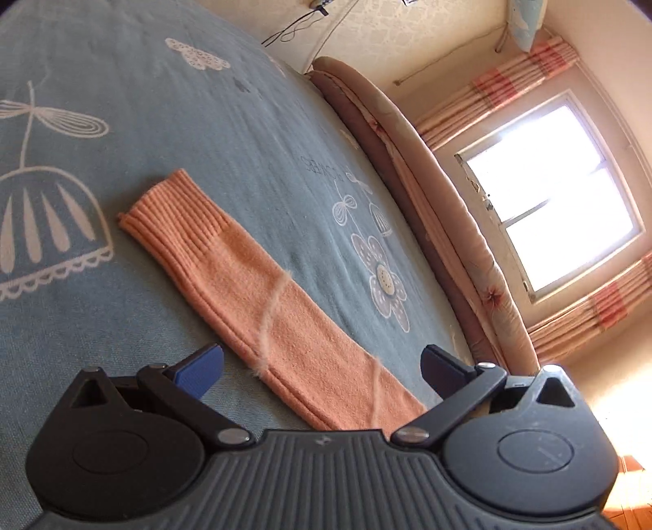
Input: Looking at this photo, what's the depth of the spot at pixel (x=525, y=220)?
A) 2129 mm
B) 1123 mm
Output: A
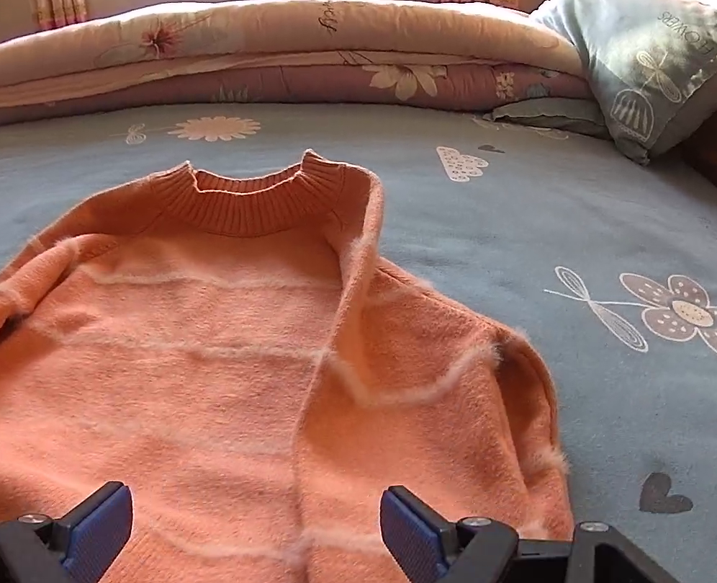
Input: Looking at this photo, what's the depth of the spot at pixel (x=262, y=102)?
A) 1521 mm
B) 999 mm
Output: B
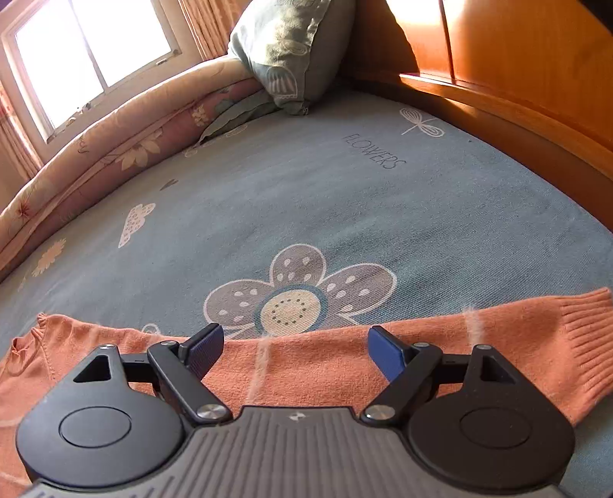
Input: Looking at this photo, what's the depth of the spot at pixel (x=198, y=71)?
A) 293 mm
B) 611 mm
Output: B
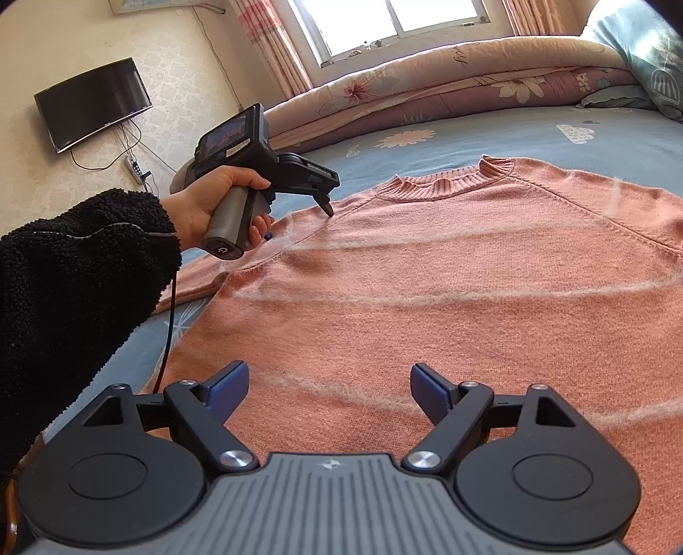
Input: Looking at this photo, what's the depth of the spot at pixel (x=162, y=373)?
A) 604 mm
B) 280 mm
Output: B
